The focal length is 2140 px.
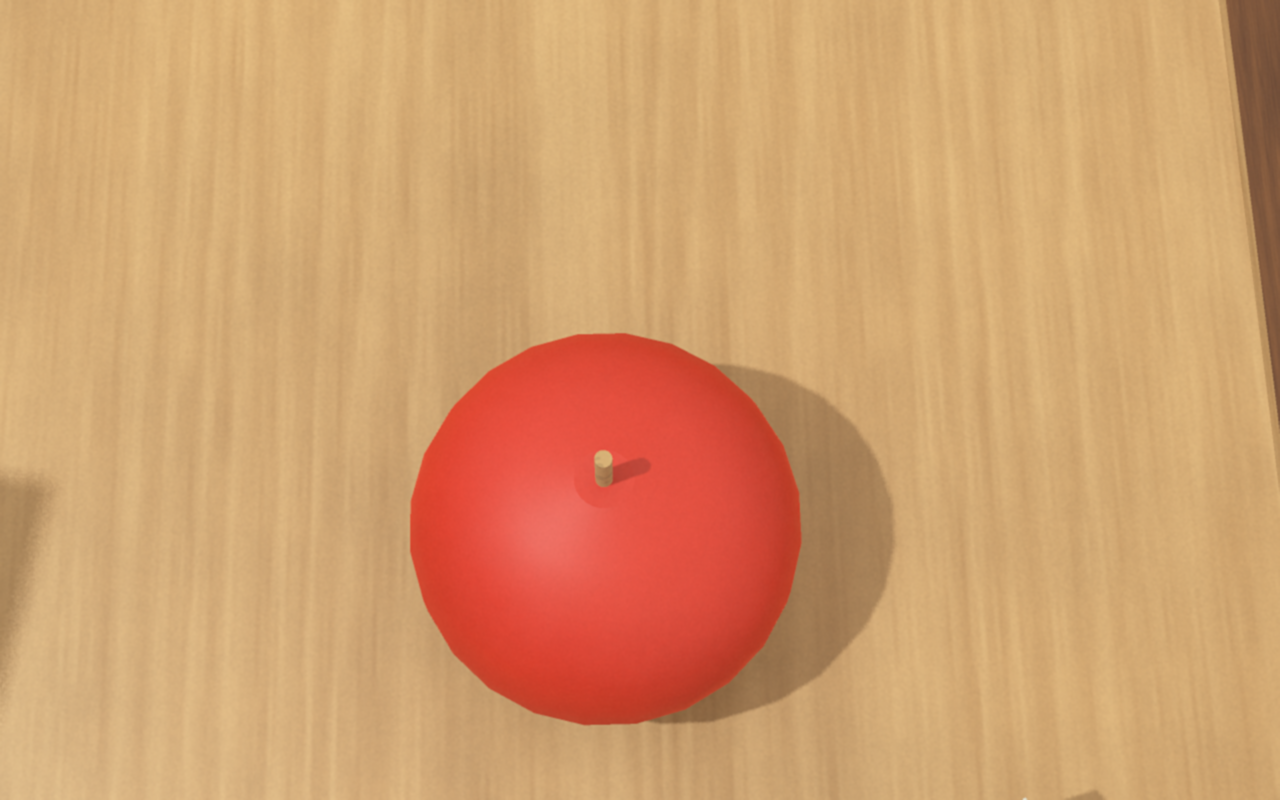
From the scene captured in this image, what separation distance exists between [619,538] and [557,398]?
0.077 ft

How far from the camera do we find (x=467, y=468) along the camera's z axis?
314 mm

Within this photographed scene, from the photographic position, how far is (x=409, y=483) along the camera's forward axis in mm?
365

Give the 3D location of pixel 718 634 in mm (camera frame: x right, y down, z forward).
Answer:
(12, 34, 313)

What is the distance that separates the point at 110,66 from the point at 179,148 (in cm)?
2.1

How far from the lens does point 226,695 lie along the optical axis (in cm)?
35.4

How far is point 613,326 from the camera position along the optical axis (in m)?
0.374

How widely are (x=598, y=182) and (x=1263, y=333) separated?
0.120m

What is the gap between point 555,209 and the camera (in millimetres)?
381

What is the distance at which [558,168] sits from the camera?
1.258 feet

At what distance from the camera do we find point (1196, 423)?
0.369m

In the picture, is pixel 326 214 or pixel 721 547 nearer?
pixel 721 547

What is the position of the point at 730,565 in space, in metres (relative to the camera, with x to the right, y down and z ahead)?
(0.013, 0.024, 0.311)

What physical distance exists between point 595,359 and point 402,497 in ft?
0.199

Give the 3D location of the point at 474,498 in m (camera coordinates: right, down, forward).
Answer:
(-0.024, 0.014, 0.312)

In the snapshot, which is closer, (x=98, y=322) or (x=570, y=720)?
(x=570, y=720)

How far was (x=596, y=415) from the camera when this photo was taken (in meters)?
0.312

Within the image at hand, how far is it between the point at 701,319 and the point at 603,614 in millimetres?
83

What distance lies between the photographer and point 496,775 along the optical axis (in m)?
0.350

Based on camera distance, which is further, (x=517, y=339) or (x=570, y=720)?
(x=517, y=339)

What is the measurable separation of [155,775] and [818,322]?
0.445ft
